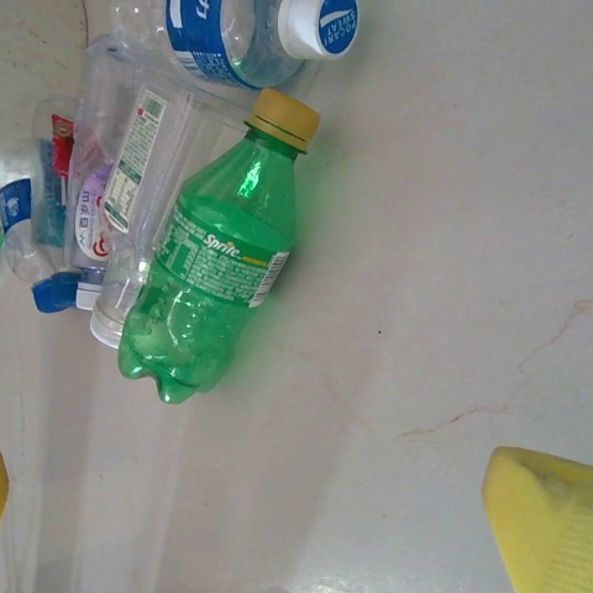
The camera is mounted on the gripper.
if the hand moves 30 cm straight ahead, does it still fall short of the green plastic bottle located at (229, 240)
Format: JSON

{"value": false}

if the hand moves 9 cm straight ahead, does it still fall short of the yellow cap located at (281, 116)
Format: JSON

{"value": true}

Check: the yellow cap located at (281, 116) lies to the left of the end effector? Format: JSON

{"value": false}

